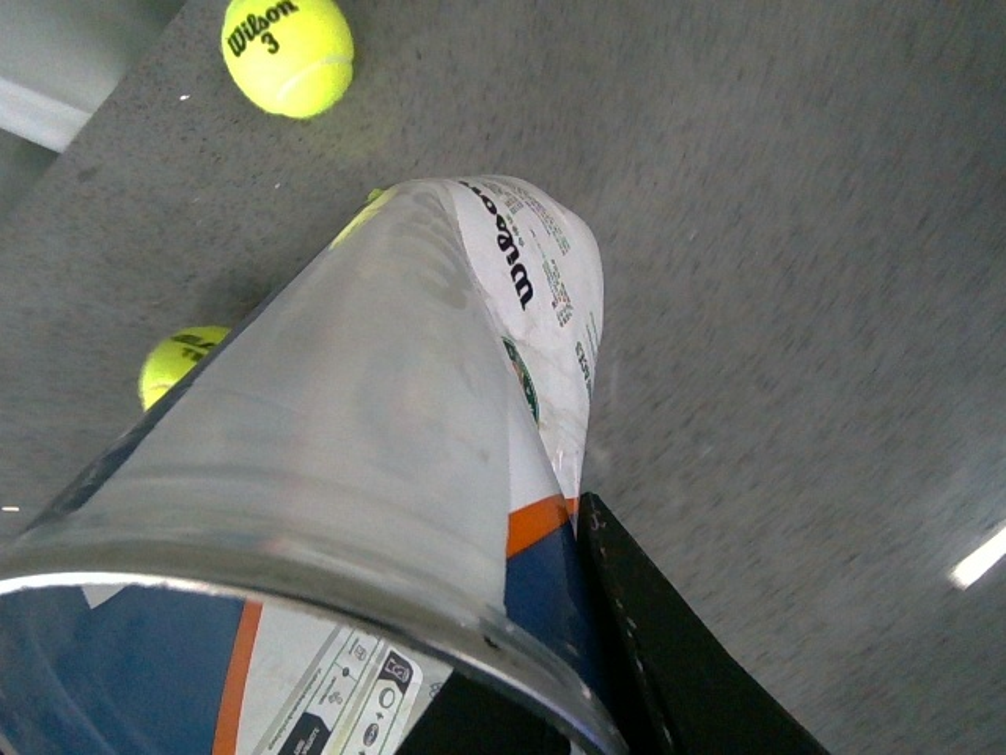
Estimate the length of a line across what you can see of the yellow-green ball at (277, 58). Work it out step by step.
Actual size ≈ 6.5 cm
Opposite edges: (225, 58), (352, 58)
Apparent size = 352 − 225 = 127 px
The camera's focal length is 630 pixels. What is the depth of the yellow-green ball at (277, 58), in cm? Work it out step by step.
Distance = focal length × actual size ÷ apparent size = 630 × 6.5 ÷ 127 = 32.2 cm
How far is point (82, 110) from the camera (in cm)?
40.2
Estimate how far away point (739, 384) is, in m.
0.318
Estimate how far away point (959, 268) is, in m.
0.299
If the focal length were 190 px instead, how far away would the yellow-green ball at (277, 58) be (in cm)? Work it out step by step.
Distance = focal length × actual size ÷ apparent size = 190 × 6.5 ÷ 127 = 9.7 cm
